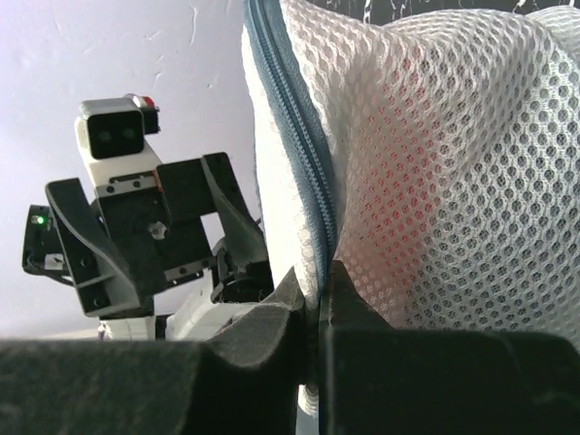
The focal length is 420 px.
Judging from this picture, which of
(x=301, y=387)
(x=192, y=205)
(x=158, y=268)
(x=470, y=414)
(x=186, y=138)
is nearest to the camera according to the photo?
(x=470, y=414)

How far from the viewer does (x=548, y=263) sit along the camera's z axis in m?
0.116

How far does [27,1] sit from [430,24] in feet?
2.411

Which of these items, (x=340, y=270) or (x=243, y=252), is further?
(x=243, y=252)

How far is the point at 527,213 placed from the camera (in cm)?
11.3

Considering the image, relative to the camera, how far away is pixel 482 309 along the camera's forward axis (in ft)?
0.401

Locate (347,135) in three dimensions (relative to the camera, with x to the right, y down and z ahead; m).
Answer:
(0.014, -0.020, 0.103)

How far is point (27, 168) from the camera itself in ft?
2.401

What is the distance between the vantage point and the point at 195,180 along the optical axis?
0.369 m

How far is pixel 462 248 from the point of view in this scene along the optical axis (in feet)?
0.389

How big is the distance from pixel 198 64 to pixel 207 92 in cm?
4.7

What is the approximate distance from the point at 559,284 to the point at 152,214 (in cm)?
31.0

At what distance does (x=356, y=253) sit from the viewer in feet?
0.421

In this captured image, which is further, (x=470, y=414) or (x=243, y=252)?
(x=243, y=252)

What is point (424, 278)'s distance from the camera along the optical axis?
125 millimetres

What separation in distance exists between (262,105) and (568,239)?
0.310ft

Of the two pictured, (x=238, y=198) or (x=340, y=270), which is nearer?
(x=340, y=270)

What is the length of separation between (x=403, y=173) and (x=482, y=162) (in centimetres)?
2.2

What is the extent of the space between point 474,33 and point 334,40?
0.136 ft

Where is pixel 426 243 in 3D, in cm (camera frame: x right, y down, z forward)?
(4.1, 0.8, 12.2)

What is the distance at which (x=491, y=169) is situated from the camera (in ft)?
0.374

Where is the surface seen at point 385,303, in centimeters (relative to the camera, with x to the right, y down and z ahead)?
(3.0, 2.7, 13.0)

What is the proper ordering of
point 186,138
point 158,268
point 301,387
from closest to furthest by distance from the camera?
point 301,387, point 158,268, point 186,138
